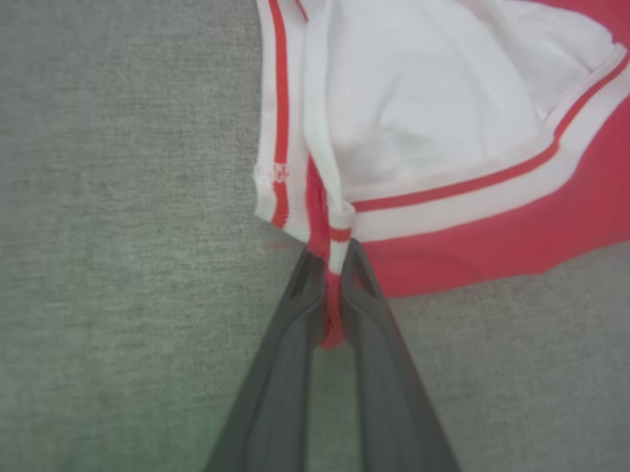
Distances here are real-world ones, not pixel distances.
The estimated distance from pixel column 12, row 419 to pixel column 533, row 86 is 20 centimetres.
In this image, the depth of pixel column 533, row 86 is roughly 12 centimetres.
Pixel column 331, row 418 sits 10 centimetres from the camera.
From the lens, pixel column 12, row 419 is about 9 centimetres away.
From the viewpoint of this photo, pixel column 618, row 298 is 11 centimetres away.
distance from pixel column 26, row 198 to pixel column 492, row 69 is roughly 16 centimetres
